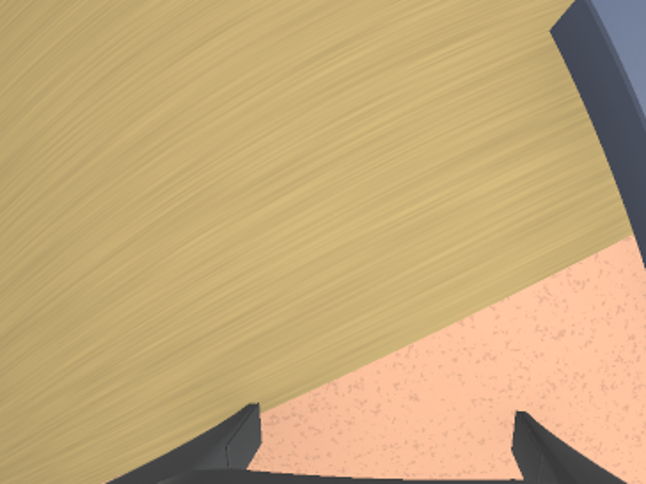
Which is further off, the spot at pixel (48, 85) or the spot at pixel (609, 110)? the spot at pixel (48, 85)
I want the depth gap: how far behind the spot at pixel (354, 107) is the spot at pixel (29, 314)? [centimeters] 2.5cm
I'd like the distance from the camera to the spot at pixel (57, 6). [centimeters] 15.1cm
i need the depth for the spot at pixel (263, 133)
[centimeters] 14.2cm
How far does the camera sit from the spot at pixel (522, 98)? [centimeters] 12.9cm
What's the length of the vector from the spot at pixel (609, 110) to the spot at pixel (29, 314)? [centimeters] 19.7cm
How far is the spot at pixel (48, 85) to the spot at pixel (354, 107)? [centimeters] 10.8cm
